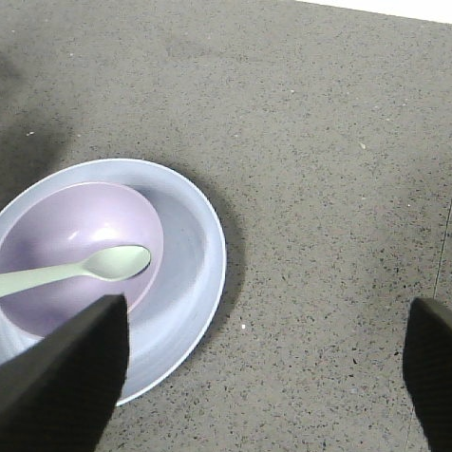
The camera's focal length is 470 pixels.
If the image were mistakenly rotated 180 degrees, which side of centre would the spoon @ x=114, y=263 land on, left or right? right
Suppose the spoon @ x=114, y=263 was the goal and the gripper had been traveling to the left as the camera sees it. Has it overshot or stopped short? stopped short
